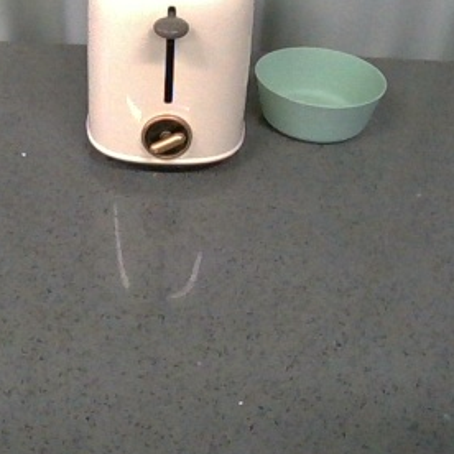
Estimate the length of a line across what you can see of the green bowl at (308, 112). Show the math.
Actual size: about 11.3 cm
Opposite edges: (260, 95), (382, 95)
Size in pixels = 382 - 260 = 122 px
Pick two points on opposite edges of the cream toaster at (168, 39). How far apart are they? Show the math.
Actual size: about 12.2 cm
Opposite edges: (88, 39), (250, 39)
Size in pixels = 250 - 88 = 162 px
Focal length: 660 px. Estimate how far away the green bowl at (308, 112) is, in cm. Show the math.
Depth = focal length * actual size / size in pixels = 660 * 11.3 / 122 = 61.1 cm
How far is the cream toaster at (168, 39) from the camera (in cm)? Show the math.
Depth = focal length * actual size / size in pixels = 660 * 12.2 / 162 = 49.7 cm
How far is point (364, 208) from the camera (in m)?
0.516
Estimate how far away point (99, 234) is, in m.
0.484
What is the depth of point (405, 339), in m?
0.402
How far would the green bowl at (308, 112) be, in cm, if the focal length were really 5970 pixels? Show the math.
Depth = focal length * actual size / size in pixels = 5970 * 11.3 / 122 = 553.0 cm
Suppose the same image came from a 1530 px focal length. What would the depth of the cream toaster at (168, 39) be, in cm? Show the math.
Depth = focal length * actual size / size in pixels = 1530 * 12.2 / 162 = 115.2 cm
